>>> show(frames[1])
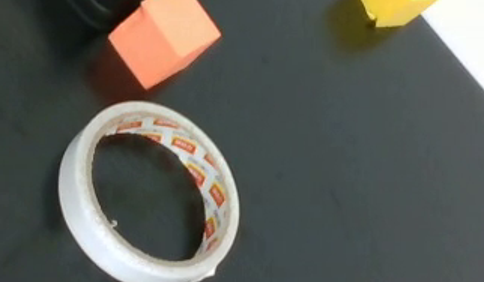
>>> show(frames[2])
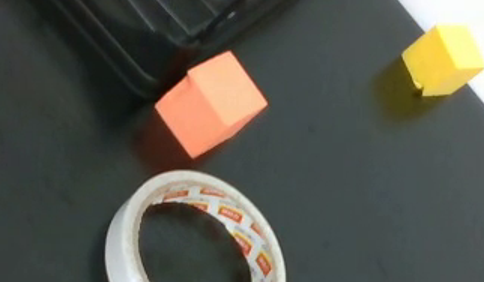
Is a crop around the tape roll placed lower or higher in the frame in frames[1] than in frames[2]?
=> higher
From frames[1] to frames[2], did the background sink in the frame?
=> yes
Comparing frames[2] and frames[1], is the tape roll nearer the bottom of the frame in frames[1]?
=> no
